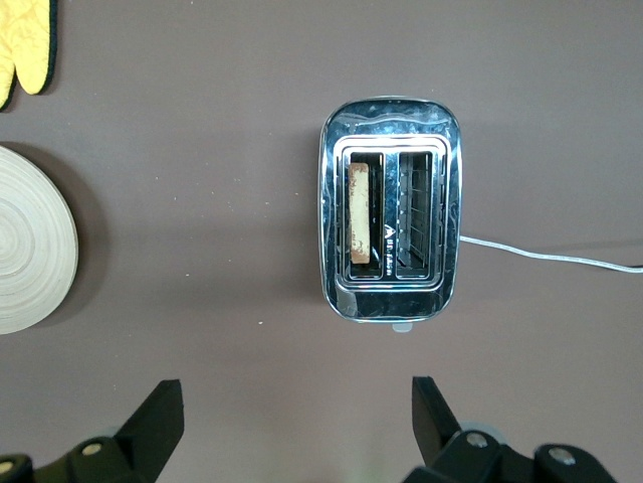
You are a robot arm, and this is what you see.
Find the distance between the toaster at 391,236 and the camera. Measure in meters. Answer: 0.430 metres.
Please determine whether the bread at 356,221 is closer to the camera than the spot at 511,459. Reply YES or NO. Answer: NO.
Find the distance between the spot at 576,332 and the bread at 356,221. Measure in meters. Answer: 0.465 metres.
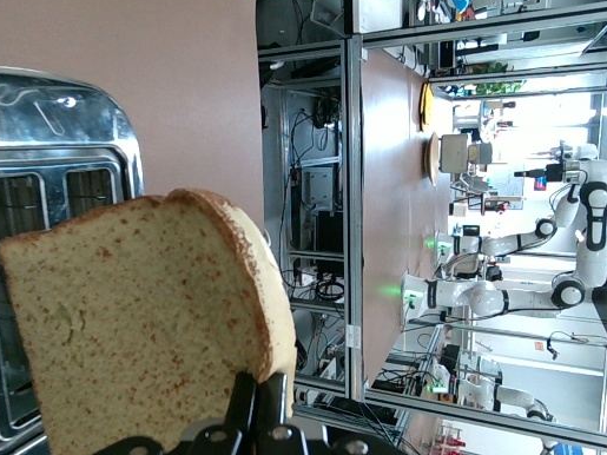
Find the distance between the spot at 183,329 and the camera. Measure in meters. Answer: 0.171 metres.
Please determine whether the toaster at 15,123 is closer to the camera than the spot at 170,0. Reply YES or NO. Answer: YES.
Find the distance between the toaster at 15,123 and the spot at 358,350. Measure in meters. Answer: 1.464 metres.
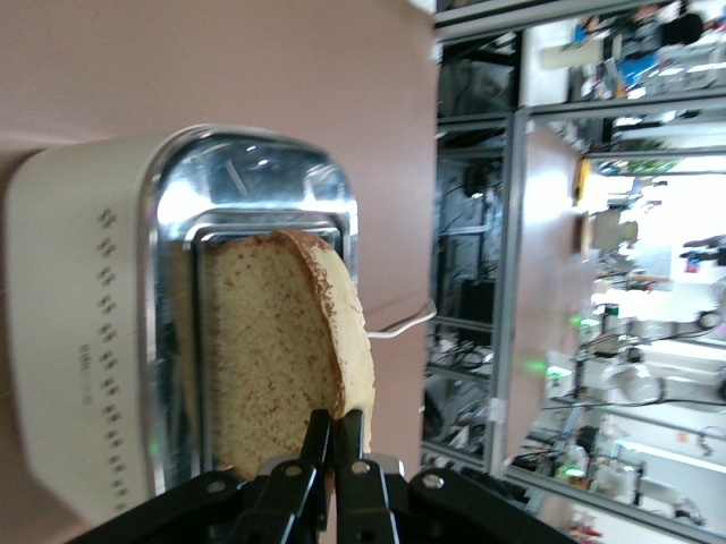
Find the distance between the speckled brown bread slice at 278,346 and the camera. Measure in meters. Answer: 0.185 metres.
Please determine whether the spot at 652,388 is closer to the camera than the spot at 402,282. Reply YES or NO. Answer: NO.
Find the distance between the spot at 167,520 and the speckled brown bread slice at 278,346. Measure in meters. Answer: 0.092 metres.
